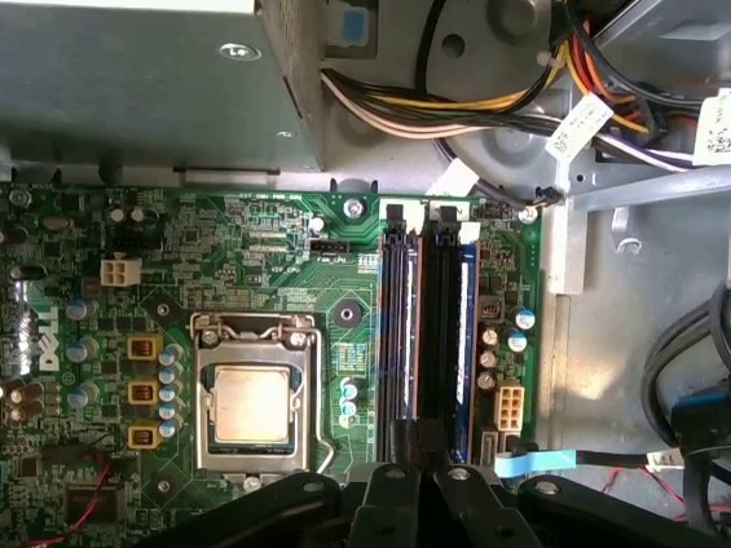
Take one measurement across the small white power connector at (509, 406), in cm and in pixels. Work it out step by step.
Real size ≈ 1.9 cm
Edge pixels: (508, 432), (510, 387)
Size in the image = √((510 − 508)² + (432 − 387)²) = 45 px
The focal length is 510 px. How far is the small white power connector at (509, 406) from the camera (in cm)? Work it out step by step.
Distance from the camera = focal length × real size / size in the image = 510 × 1.9 / 45 = 21.5 cm
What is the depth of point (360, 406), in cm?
21.6
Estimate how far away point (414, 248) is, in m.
0.200
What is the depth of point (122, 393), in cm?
21.0
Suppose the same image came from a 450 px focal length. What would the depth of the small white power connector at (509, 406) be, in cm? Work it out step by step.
Distance from the camera = focal length × real size / size in the image = 450 × 1.9 / 45 = 19.0 cm
